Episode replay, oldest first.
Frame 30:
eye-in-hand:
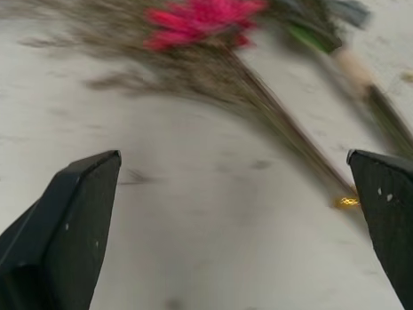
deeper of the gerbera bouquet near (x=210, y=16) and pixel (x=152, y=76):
pixel (x=152, y=76)
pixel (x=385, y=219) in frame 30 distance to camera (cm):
8.7
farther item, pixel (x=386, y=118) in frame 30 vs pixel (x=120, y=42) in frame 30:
pixel (x=120, y=42) in frame 30
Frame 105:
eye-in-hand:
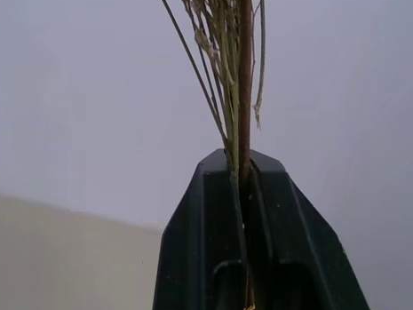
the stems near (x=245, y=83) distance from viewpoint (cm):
7.5
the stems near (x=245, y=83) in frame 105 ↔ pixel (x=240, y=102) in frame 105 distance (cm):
0.4
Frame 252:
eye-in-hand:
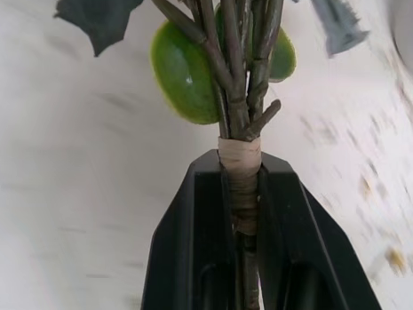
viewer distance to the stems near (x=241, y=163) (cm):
8.5
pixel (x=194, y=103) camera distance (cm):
8.5
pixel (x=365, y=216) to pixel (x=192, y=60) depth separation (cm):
10.6
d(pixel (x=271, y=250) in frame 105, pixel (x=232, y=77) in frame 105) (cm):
3.7
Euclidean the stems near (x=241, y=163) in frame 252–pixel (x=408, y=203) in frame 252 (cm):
15.3
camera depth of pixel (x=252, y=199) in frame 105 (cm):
7.6
